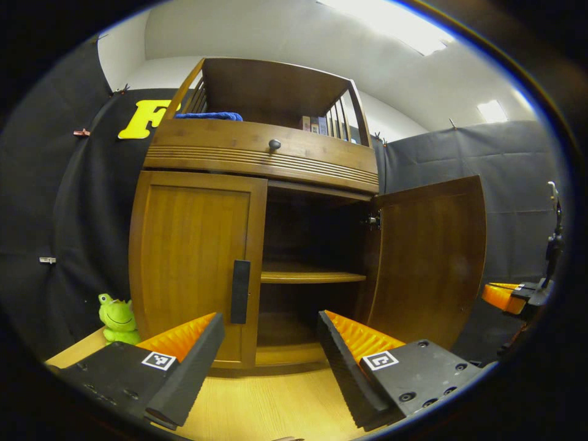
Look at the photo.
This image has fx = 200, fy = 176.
Q1. If you measured from the camera, would the spot at (230, 110) or the spot at (110, 184) be closer?
a. the spot at (230, 110)
b. the spot at (110, 184)
A1. b.

Q2. For this image, determine the depth of the spot at (386, 286).
a. 0.649 metres
b. 1.069 metres
c. 0.394 metres
A2. c.

Q3. Guess how far the spot at (166, 206) is from the lens.
a. 0.669 metres
b. 0.330 metres
A3. b.

Q4. Could you tell me how far apart the spot at (241, 286) and the spot at (110, 184) really are?
a. 0.835 metres
b. 0.397 metres
A4. a.

Q5. Out of the spot at (152, 288) and the spot at (297, 246), which is closer in?
a. the spot at (297, 246)
b. the spot at (152, 288)
A5. b.

Q6. what depth is the spot at (241, 286) at
a. 0.163 metres
b. 0.039 metres
c. 0.335 metres
d. 0.080 metres
A6. c.

